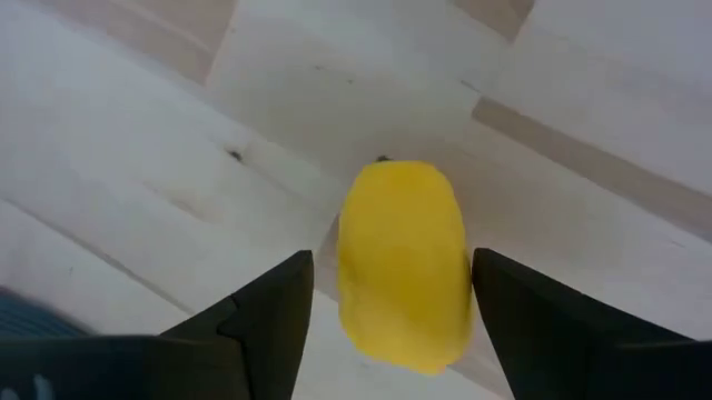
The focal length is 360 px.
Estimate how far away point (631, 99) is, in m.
0.12
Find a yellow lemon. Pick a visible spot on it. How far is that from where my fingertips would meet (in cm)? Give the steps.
Where the fingertips would meet: pixel (392, 266), depth ≈ 11.0 cm
Yellow lemon: pixel (403, 240), depth ≈ 10.9 cm
Ahead = object depth − fingertip depth = 10.9 − 11.0 = -0.1 cm
Right of the fingertips ≈ 0.3 cm
Down from the fingertips ≈ -0.8 cm
Straight-line distance = √(ahead² + right² + down²) = √((-0.1)² + 0.3² + (-0.8)²) = 0.9 cm
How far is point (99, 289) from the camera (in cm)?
17.5
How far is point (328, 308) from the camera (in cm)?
15.5
